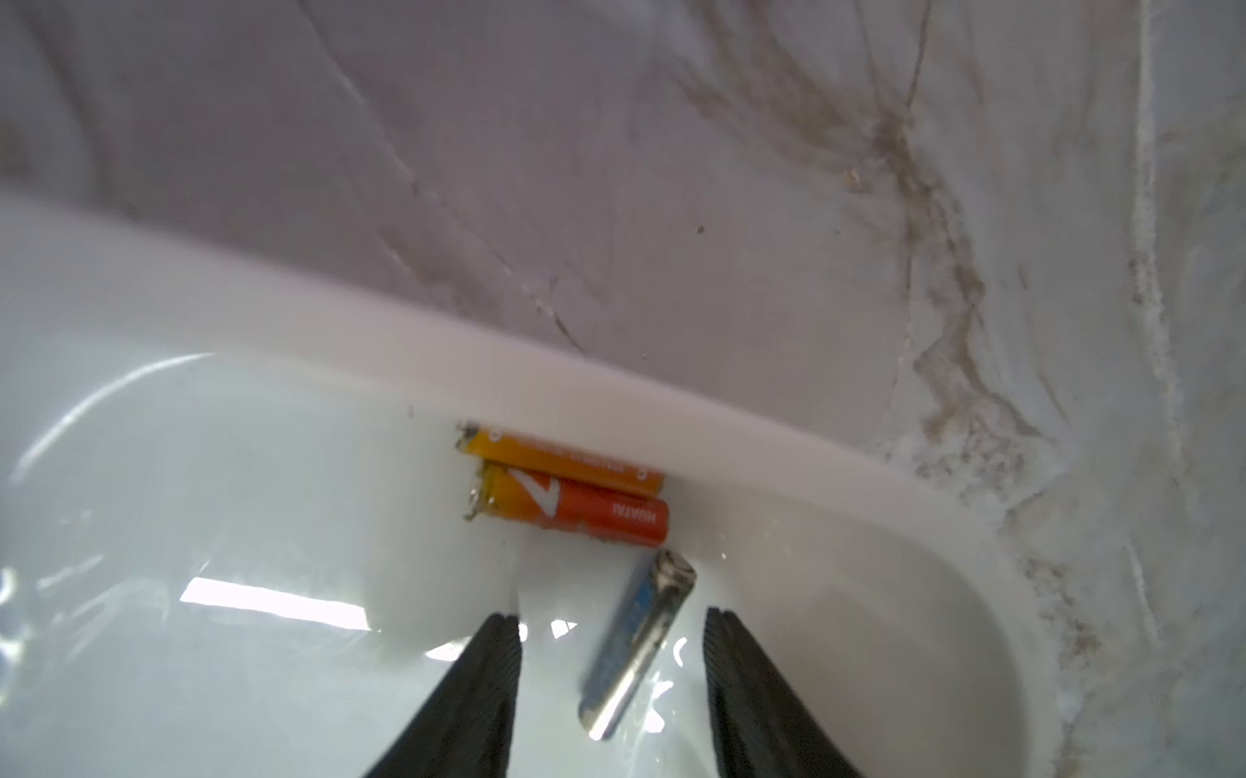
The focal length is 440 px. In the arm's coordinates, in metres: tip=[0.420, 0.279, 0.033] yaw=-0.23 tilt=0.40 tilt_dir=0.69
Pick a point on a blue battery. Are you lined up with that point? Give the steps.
Blue battery: at (638, 646)
Spot straight below the gripper: (605, 603)
Error right in the image ≈ 0.008 m
Error up in the image ≈ -0.012 m
Image right, in the arm's axes = (cos(yaw), sin(yaw)) = (cos(-0.23), sin(-0.23)) = (0.974, -0.228)
Image up, in the arm's axes = (-sin(yaw), cos(yaw)) = (0.228, 0.974)
Move = error right · image right + error up · image up = 0.008 · (0.974, -0.228) + (-0.012) · (0.228, 0.974) = (0.005, -0.014) m
Target = tip + move = (0.420, 0.279) + (0.005, -0.014) = (0.425, 0.265) m
Length of the move = √(0.005² + (-0.014)²) = 0.015 m
Lined up (within 0.02 m)? 0.015 < 0.02, so yes
